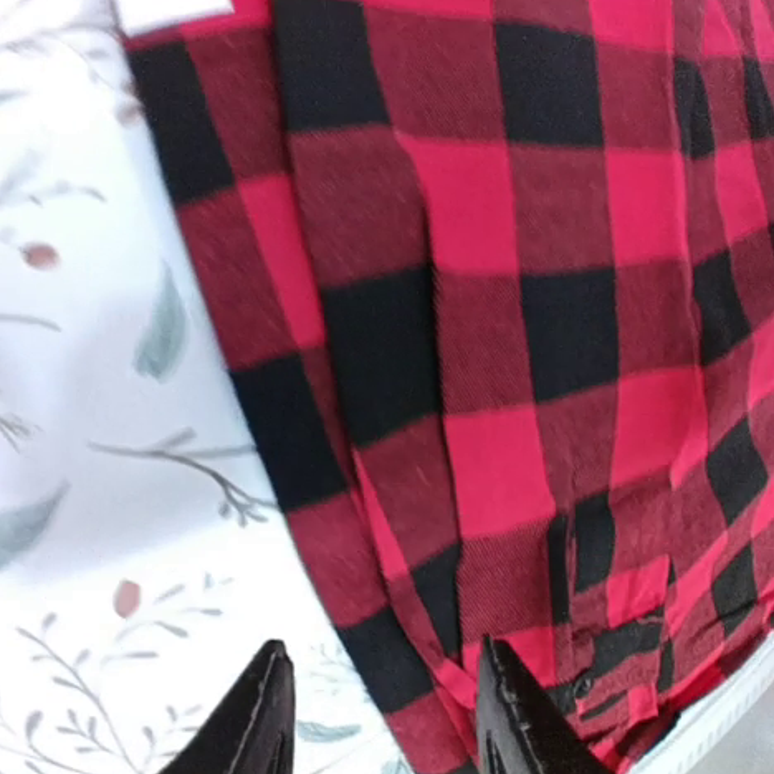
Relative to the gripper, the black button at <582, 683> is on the right.
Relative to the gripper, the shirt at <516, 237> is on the right.
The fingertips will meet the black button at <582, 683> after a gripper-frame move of 73 mm to the right, 92 mm down and 51 mm forward.
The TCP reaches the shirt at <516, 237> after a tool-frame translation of 35 mm to the right, 58 mm up and 87 mm forward.
